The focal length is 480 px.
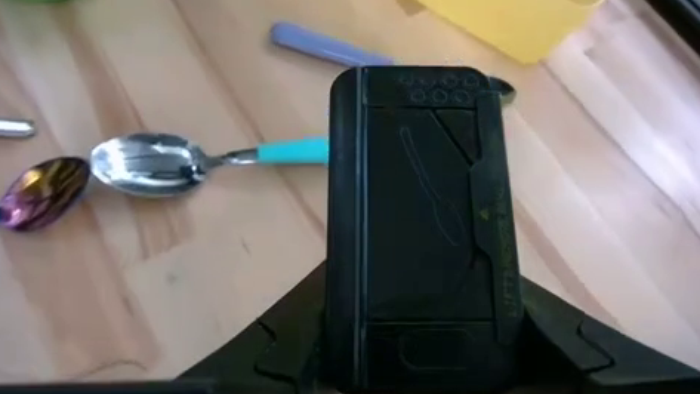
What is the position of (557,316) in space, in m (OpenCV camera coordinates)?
(0.034, 0.019, 0.077)

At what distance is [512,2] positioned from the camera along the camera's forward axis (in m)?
0.310

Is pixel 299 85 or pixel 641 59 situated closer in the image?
pixel 299 85

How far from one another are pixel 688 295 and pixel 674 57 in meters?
0.202

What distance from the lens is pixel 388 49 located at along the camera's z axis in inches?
13.25

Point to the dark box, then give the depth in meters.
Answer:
(415,227), 0.086 meters

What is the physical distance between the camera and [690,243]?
1.017 feet

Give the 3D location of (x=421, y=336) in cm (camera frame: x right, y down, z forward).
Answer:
(1.2, 2.4, 8.1)

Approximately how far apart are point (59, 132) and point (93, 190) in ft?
0.137

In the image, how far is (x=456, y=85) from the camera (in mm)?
96

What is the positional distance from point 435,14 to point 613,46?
14.7cm

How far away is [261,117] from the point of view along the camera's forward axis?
0.982 feet

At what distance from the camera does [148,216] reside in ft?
0.868

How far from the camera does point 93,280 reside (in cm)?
24.7

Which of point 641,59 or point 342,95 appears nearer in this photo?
point 342,95

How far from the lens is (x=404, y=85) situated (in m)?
0.096

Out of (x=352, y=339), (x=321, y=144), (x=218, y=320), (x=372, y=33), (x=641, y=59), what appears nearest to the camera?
(x=352, y=339)

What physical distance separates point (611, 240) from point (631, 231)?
17 millimetres
